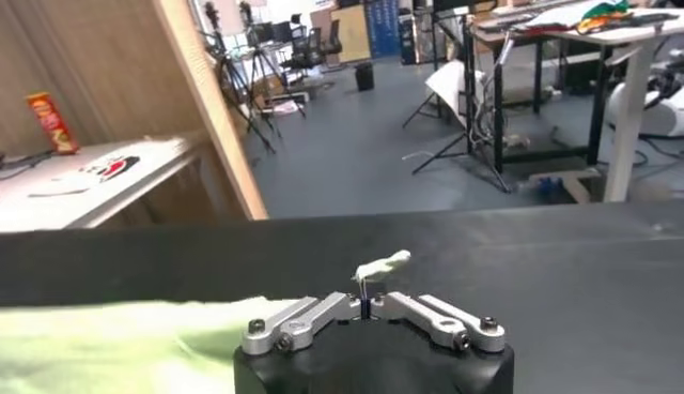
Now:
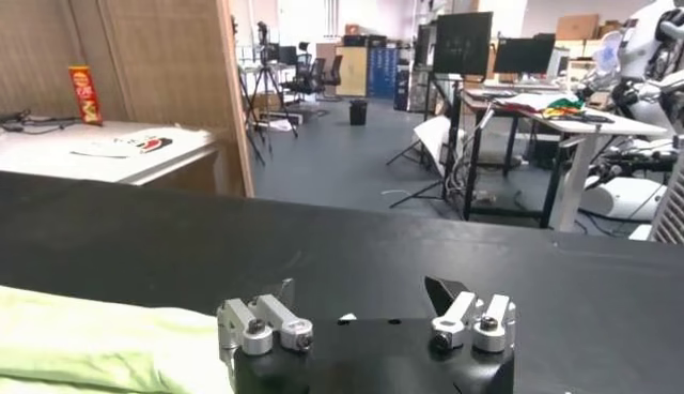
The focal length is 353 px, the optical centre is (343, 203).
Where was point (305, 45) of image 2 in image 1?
[297, 17]
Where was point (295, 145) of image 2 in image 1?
[304, 125]
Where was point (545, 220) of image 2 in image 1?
[593, 155]
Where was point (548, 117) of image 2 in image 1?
[586, 31]
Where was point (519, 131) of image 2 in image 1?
[546, 58]
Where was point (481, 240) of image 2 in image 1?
[530, 240]
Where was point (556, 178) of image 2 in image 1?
[600, 104]
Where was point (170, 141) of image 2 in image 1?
[137, 160]
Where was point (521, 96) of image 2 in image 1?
[544, 15]
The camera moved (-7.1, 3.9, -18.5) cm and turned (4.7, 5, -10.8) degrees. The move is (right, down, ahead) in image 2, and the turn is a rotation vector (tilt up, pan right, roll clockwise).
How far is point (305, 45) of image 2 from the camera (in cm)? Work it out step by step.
Same point in image 1: (297, 17)
Lens distortion: small
With the camera's turn undone = (297, 17) rotated by (-4.7, -5, 10.8) degrees = (300, 43)
Shift in x = 300 - 305 = -5 px, too small to triangulate
Depth by eye ~ 650.2 cm
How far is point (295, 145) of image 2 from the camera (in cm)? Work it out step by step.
Same point in image 1: (304, 125)
Lens distortion: small
With the camera's turn undone = (304, 125) rotated by (-4.7, -5, 10.8) degrees = (286, 145)
Shift in x = 286 - 295 = -9 px, too small to triangulate
Depth by eye ~ 415.5 cm
